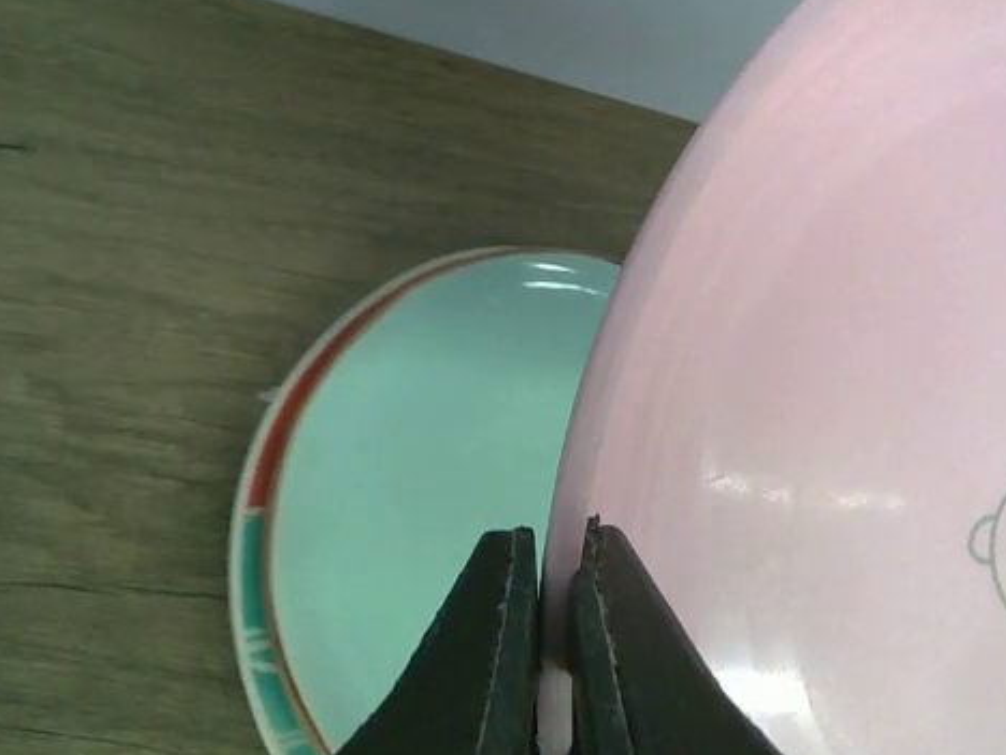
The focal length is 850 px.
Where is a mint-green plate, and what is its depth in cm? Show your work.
Pixel: (407, 437)
Edges: (236, 642), (598, 259)
Apparent size = sqrt((598 - 236)^2 + (642 - 259)^2) = 527 px
Actual size ≈ 17.2 cm
Distance = focal length * actual size / apparent size = 850 * 17.2 / 527 = 27.7 cm
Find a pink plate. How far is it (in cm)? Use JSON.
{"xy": [899, 426], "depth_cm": 12.1}
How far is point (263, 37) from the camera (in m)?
0.34
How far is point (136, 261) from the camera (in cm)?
29.4
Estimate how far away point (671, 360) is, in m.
0.11
